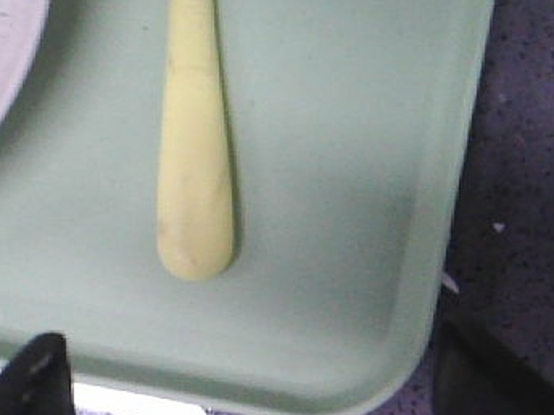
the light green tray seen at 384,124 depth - 24 cm.
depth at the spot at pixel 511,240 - 24 cm.
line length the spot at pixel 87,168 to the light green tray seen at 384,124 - 9 cm.
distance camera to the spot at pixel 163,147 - 23 cm.
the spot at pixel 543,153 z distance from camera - 24 cm.
